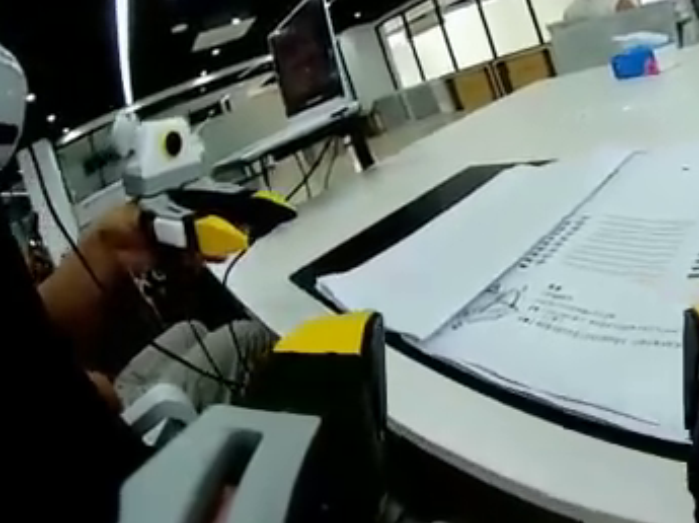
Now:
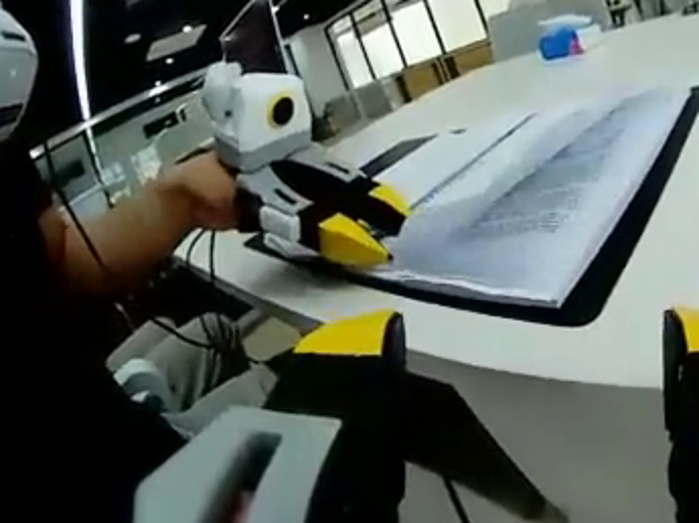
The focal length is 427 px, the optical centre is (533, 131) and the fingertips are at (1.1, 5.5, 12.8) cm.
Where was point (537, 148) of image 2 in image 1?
[642, 194]
